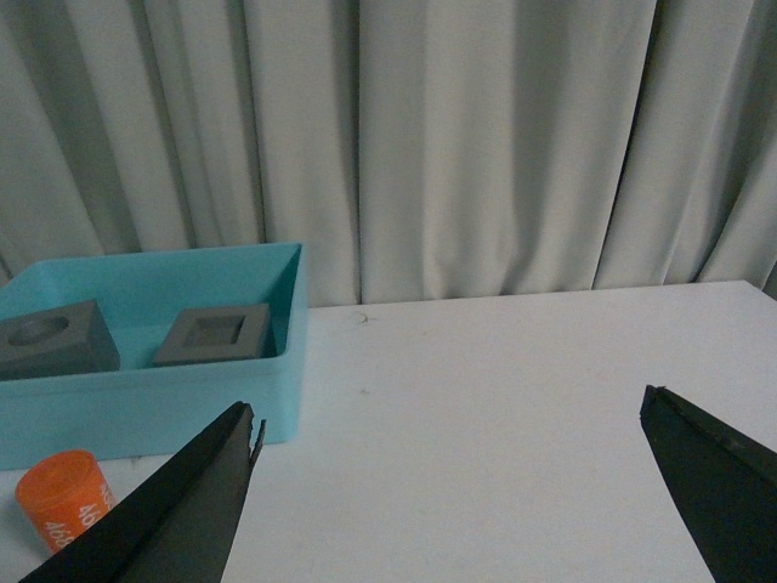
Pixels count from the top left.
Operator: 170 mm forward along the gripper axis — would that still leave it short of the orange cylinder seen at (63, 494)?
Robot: no
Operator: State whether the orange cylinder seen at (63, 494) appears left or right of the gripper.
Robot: left
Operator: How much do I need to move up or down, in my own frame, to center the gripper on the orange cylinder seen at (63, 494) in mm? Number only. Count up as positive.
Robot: -189
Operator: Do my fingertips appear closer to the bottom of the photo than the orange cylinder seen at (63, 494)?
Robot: no
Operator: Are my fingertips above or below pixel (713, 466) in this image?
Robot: above
